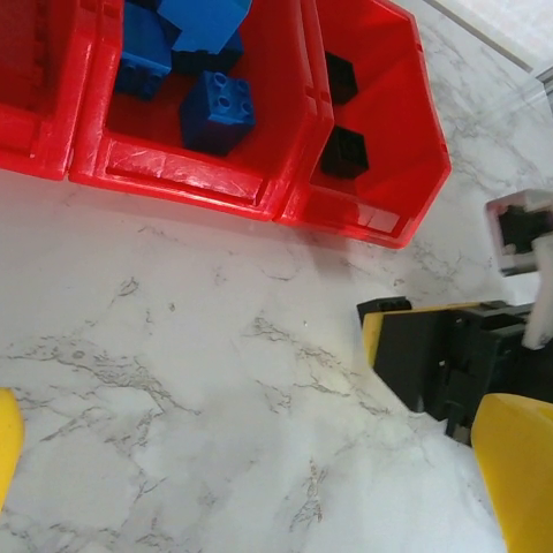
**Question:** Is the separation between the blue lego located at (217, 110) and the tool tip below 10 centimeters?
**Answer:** No.

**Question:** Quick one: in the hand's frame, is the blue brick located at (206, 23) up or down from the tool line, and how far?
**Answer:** Up by 7.1 centimeters.

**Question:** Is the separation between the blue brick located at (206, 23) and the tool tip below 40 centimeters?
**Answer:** Yes.

